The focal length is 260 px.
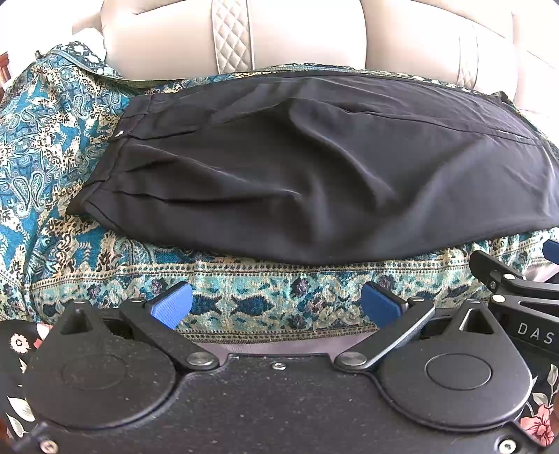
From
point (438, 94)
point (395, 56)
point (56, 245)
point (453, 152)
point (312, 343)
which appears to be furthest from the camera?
point (395, 56)

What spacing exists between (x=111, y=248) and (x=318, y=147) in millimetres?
269

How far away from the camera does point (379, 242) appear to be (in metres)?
0.235

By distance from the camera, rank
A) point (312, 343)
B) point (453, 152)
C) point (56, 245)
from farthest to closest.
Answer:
point (453, 152), point (56, 245), point (312, 343)

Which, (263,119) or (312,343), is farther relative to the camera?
(263,119)

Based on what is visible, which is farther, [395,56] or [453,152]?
[395,56]

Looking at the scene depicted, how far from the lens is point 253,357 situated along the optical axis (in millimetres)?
61

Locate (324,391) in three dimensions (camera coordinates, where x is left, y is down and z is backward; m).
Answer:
(-0.010, 0.038, -0.048)

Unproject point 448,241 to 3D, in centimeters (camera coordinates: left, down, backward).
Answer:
(-18.5, 2.3, -23.8)

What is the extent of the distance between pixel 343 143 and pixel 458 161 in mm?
173

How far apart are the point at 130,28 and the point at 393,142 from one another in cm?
66.4

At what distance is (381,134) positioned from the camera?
1.025 feet

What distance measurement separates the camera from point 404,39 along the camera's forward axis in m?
0.500

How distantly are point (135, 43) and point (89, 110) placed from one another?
0.713 feet

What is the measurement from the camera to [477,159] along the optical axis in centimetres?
30.1

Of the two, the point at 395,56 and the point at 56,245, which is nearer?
the point at 56,245

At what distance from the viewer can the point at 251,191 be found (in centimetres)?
26.9

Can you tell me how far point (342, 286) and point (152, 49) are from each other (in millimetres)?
645

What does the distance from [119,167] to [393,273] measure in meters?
0.362

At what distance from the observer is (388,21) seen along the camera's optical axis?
482mm

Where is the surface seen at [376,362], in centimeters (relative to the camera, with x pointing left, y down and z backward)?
(-2.6, 3.8, -5.8)

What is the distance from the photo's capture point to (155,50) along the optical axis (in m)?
0.478

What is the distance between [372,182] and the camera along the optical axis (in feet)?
0.889
